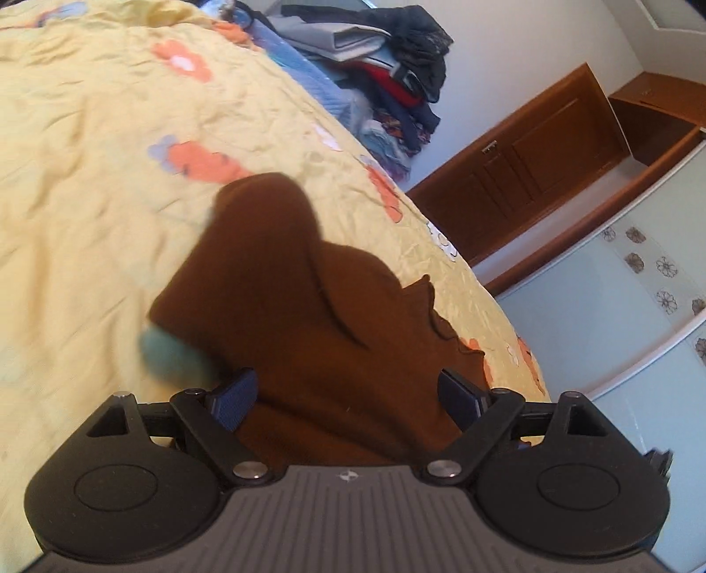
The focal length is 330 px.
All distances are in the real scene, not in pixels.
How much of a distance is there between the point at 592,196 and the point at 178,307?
2928mm

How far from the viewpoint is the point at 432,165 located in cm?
230.8

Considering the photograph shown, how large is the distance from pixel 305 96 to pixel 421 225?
34.4 cm

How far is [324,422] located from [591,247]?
5.328 ft

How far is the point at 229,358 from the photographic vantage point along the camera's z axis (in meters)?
0.151

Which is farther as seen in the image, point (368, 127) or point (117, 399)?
point (368, 127)

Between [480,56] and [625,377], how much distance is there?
2152 mm

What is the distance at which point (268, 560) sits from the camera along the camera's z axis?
36mm

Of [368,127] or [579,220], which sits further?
[368,127]

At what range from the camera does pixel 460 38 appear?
66.07 inches

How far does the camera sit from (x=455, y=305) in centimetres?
52.2

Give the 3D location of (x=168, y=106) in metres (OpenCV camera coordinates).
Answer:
(-0.161, -0.166, 0.228)

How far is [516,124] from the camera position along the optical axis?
78.29 inches

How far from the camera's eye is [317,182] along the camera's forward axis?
36.5 centimetres

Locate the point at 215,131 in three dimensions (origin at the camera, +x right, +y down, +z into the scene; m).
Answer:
(-0.125, -0.151, 0.265)

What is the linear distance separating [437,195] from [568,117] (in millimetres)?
1300

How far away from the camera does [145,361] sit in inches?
5.07

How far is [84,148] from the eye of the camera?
14.4 centimetres

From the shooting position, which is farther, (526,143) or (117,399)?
(526,143)

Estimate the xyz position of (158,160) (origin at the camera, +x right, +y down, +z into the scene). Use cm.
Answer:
(-13.5, -9.4, 19.3)

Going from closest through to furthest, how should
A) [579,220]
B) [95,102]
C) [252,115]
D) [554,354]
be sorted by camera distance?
[95,102] → [252,115] → [554,354] → [579,220]

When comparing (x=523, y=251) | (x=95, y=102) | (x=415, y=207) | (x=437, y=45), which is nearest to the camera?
(x=95, y=102)

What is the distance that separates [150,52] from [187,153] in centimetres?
18.1
